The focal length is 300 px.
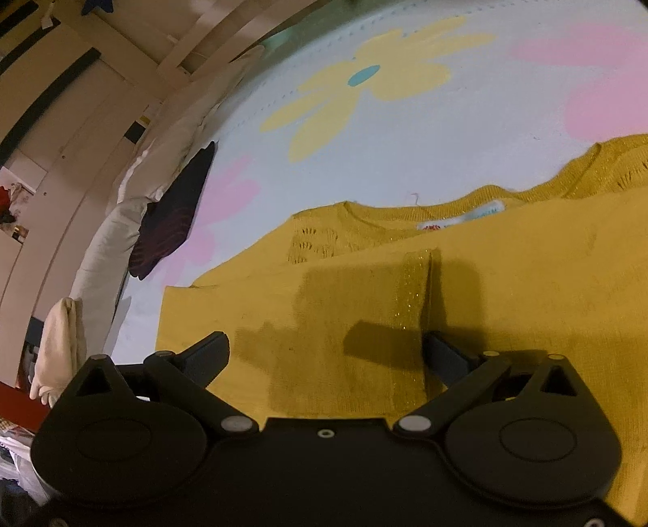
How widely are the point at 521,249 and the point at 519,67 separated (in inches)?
7.00

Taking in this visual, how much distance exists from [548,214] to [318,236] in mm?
149

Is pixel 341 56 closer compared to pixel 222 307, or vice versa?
pixel 222 307

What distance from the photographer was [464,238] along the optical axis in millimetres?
125

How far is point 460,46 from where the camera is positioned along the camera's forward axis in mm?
222

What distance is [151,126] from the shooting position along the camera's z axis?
78.8 cm

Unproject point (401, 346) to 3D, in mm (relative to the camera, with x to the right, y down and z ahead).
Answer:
(30, 32, 122)

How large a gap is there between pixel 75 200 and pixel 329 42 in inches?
31.25

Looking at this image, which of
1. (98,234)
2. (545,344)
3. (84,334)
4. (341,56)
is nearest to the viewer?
(545,344)

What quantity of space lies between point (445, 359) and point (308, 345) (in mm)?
72

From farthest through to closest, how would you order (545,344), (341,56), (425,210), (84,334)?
(84,334)
(341,56)
(425,210)
(545,344)

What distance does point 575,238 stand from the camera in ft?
0.32

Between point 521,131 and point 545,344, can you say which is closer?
point 545,344

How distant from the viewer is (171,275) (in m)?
0.37

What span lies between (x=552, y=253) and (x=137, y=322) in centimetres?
47.9

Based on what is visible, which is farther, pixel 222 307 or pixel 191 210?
pixel 191 210

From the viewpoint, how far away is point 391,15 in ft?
1.19

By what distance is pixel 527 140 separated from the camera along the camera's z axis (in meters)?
0.14

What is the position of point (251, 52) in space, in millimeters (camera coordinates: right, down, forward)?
(-239, -662, 729)

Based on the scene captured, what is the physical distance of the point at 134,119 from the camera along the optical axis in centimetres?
77.7

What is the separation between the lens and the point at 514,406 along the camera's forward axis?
56 millimetres

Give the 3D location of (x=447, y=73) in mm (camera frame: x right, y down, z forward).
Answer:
(105, -175, 215)

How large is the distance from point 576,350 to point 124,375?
6.09 inches
